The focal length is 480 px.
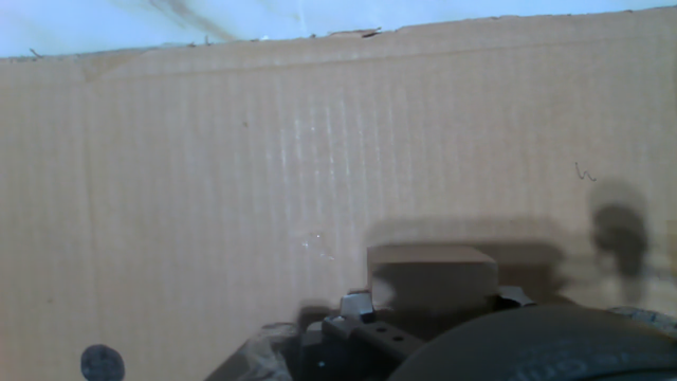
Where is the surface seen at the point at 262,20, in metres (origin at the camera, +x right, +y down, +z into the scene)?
(-0.042, -0.088, 0.244)

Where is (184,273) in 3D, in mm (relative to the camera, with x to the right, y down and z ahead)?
(-81, 40, 241)

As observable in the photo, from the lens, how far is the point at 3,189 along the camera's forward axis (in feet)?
0.79

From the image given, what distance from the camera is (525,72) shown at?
0.24m

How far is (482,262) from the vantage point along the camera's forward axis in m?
0.17

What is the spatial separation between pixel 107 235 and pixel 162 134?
2.25 inches

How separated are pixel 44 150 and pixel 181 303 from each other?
0.10 metres

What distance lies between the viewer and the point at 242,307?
0.24 metres

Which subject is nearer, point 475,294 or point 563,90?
point 475,294

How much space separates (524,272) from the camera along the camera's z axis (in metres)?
0.24

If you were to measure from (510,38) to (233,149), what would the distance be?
15.0 centimetres

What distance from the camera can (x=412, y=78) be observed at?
0.24 m

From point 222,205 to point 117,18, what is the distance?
4.29 inches

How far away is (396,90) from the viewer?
242 millimetres

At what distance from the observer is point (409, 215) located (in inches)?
9.52

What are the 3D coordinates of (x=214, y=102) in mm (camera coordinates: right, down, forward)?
(-66, -46, 241)

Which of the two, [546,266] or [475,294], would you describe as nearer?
[475,294]

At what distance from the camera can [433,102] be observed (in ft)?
0.79

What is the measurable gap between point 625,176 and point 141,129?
0.24 m

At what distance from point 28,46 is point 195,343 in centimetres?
17.3
